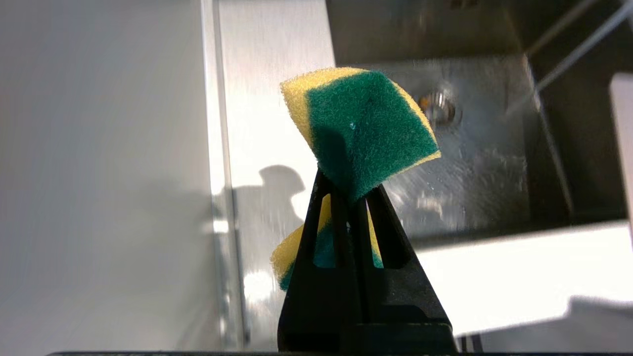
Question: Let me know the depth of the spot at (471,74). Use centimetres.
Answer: about 70.9 cm

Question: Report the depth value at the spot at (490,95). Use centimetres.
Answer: about 70.4 cm

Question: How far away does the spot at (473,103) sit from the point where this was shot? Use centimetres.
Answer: about 69.8 cm

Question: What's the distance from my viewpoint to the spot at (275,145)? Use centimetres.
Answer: about 42.1 cm

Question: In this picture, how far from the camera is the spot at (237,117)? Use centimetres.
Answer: about 42.4 cm

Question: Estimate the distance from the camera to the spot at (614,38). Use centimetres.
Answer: about 54.4 cm

